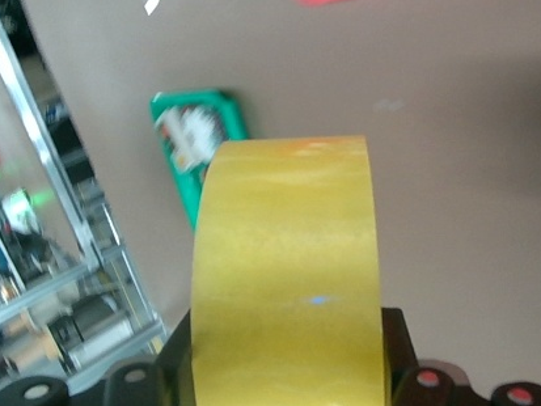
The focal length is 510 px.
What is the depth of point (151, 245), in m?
1.333
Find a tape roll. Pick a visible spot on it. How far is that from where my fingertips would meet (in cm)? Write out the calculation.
Where the fingertips would meet: at (300, 333), depth ≈ 16.4 cm
Tape roll: at (284, 300), depth ≈ 12.6 cm
Ahead = object depth - fingertip depth = 12.6 - 16.4 = -3.8 cm
Right of the fingertips ≈ -0.1 cm
Down from the fingertips ≈ -2.2 cm
Total distance = √(ahead² + right² + down²) = √((-3.8)² + (-0.1)² + (-2.2)²) = 4.4 cm
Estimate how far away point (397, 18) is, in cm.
48.0
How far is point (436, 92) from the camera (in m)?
0.482
